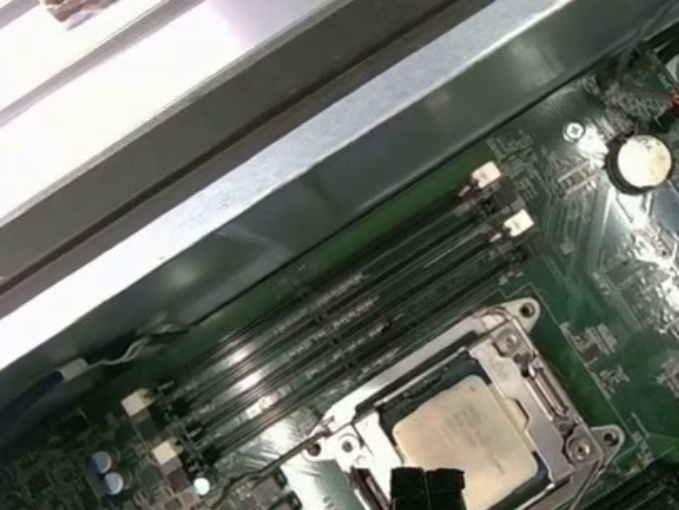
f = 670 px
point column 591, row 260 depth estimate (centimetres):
24.2
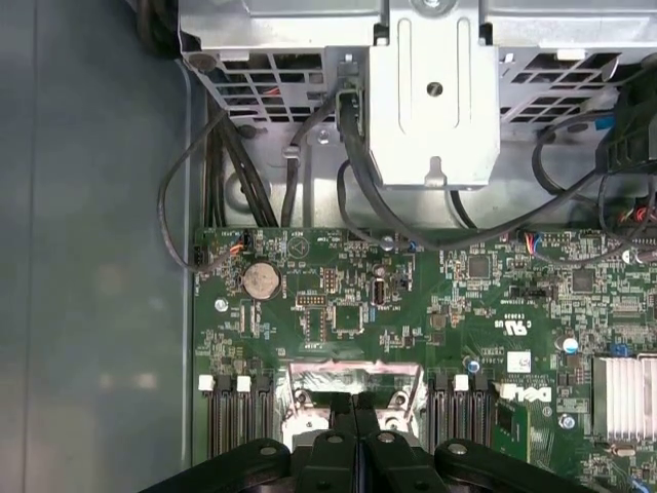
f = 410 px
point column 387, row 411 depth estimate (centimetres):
21.9
